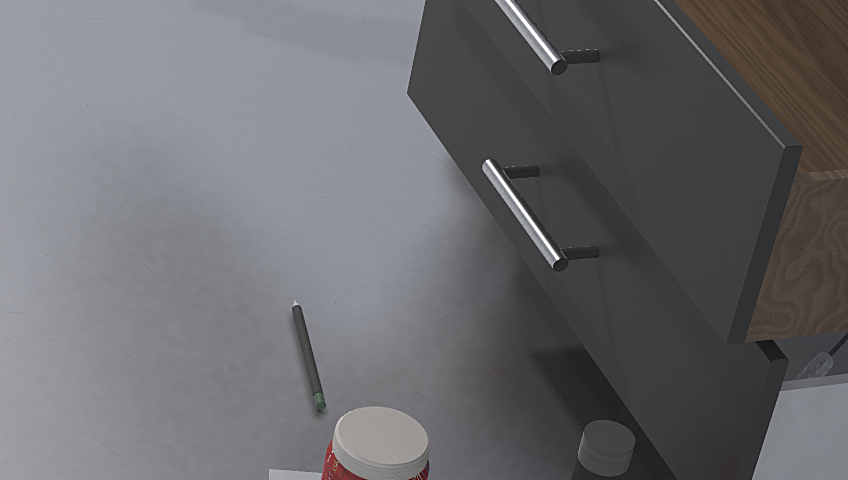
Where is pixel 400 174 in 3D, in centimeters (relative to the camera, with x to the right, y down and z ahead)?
(-1.9, -5.3, 211.3)

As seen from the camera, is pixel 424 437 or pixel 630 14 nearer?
pixel 630 14

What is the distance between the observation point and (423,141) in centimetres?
216.1

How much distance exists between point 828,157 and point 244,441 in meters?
0.451

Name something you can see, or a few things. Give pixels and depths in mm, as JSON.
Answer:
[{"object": "pen", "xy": [308, 356], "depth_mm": 1878}]

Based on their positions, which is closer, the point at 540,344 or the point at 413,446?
the point at 413,446

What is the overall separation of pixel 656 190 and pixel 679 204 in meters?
0.027

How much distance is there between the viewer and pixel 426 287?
198.8cm

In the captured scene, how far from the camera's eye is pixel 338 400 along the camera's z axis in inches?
72.99

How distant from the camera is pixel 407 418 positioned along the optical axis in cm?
163.8

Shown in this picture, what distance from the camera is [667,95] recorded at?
1.486 m

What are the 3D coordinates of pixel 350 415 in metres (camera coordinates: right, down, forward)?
(-0.046, 0.109, 1.630)

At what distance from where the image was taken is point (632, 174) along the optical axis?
153.1 cm

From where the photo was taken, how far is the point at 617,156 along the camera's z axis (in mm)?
1546

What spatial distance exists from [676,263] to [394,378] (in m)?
0.436

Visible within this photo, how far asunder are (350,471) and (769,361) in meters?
0.283

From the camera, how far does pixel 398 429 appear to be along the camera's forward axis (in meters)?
1.627

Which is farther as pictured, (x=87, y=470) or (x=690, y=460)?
(x=87, y=470)
